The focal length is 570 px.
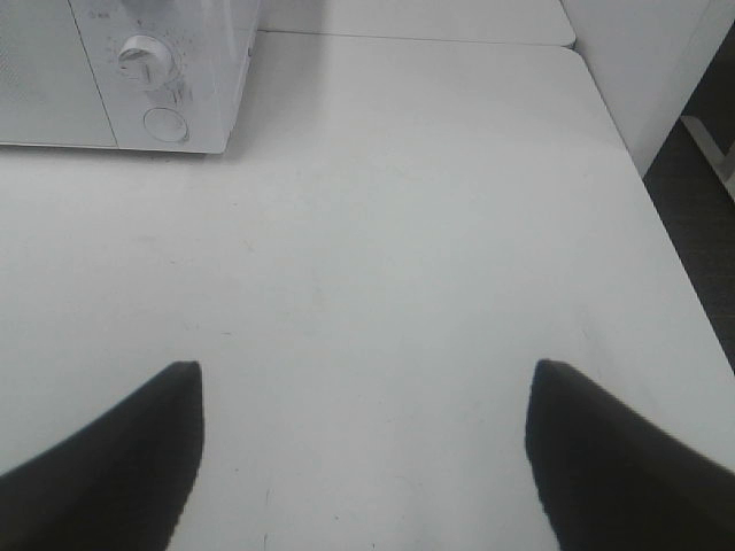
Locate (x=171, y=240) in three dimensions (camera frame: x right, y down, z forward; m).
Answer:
(-0.157, -0.010, 0.464)

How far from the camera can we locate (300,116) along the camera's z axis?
581 mm

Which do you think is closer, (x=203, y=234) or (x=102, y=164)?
(x=203, y=234)

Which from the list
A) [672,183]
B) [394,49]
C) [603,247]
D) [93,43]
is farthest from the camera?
[672,183]

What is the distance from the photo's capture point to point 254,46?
25.89 inches

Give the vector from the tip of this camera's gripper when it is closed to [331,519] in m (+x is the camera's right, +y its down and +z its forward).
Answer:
(-0.021, 0.123, 0.214)

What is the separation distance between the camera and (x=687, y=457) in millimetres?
82

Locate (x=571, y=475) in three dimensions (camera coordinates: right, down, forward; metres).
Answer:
(0.036, 0.039, 0.101)

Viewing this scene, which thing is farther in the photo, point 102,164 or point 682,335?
point 102,164

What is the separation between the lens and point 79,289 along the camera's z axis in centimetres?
42.8

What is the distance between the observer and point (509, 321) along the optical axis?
1.415 feet

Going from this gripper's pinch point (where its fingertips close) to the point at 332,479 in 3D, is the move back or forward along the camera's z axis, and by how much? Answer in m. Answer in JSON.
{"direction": "forward", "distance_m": 0.228}

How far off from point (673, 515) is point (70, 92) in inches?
19.84

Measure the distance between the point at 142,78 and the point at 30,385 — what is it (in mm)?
230

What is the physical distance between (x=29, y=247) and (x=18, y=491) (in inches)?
17.41

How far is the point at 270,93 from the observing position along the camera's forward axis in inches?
23.71

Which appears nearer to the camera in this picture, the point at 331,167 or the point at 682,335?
the point at 682,335

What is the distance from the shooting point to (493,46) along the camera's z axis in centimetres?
69.2

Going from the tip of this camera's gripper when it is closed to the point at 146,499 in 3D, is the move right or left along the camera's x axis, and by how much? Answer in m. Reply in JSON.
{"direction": "left", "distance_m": 0.035}

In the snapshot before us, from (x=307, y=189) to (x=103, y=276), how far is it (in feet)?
0.589

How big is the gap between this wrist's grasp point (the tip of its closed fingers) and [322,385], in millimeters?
276

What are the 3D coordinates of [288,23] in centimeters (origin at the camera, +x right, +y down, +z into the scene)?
(-9.4, -27.8, 69.8)

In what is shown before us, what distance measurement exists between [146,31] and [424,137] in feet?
0.881

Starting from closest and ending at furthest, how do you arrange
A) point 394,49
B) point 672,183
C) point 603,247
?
point 603,247 → point 394,49 → point 672,183

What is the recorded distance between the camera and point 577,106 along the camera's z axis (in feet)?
2.040

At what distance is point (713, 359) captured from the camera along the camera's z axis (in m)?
0.423

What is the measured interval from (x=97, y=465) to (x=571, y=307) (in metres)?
0.416
